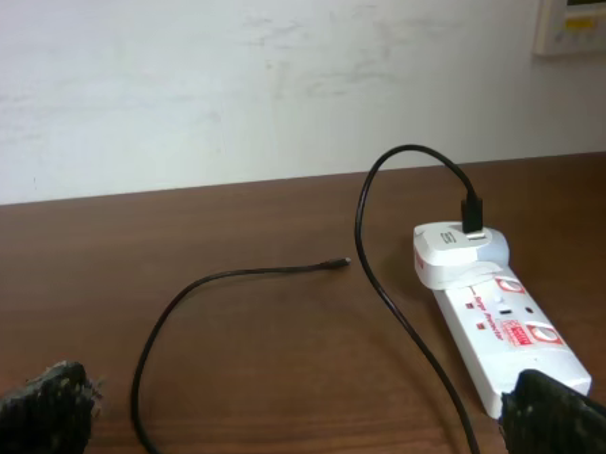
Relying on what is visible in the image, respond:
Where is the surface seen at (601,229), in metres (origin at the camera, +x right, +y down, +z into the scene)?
(0.312, 0.003, 0.456)

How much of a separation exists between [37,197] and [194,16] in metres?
0.346

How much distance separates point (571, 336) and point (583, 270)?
0.097 metres

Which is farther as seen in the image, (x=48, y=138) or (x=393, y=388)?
(x=48, y=138)

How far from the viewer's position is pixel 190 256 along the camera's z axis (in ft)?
1.557

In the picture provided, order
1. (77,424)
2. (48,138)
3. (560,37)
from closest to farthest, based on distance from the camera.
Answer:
1. (77,424)
2. (560,37)
3. (48,138)

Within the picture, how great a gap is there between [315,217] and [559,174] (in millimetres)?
336

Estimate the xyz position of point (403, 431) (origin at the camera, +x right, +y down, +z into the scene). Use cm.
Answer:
(6.3, 12.8, 27.5)

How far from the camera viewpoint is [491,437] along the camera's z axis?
0.872 ft

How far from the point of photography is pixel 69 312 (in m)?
0.406

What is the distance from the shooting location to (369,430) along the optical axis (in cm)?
27.7

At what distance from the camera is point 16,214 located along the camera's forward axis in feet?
1.980

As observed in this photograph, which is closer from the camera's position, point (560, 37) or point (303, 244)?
point (303, 244)

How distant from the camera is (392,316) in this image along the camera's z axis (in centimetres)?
36.9

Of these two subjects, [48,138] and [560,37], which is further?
[48,138]

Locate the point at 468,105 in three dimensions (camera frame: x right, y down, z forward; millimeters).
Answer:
(224, -165, 592)

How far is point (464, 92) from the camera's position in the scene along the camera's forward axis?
0.584m

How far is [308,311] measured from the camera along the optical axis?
0.384 metres

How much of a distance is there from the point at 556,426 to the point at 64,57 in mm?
626

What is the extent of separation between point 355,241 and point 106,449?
295 millimetres

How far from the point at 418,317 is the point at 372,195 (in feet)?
0.773

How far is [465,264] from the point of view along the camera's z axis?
347mm

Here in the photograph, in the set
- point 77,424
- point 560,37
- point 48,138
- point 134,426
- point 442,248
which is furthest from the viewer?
point 48,138
